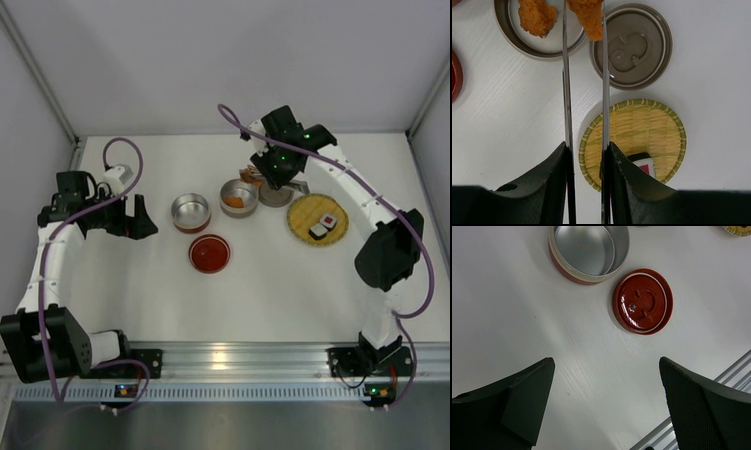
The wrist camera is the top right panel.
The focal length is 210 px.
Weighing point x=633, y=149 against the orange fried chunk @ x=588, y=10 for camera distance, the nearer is the orange fried chunk @ x=588, y=10.
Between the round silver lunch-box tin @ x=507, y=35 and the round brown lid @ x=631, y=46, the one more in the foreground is the round silver lunch-box tin.
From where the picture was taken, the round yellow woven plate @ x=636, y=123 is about 337 mm away.
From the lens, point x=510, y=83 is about 291 mm away.
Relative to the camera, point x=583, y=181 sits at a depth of 363 mm.
